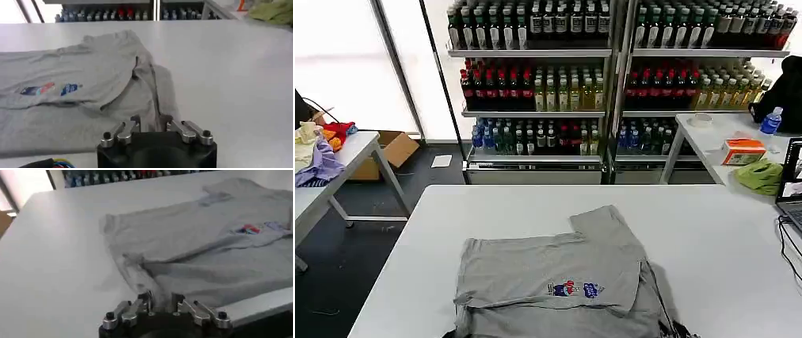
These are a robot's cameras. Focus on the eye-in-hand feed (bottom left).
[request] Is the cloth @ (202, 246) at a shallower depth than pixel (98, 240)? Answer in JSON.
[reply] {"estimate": true}
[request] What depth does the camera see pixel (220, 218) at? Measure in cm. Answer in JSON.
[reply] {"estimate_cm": 41.2}
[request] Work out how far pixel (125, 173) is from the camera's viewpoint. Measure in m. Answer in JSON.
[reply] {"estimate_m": 1.431}
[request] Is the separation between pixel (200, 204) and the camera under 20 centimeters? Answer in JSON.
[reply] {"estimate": false}
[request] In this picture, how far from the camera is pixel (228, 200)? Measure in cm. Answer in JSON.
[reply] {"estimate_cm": 49.0}
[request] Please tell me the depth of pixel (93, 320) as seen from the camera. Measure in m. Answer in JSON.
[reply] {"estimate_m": 0.238}
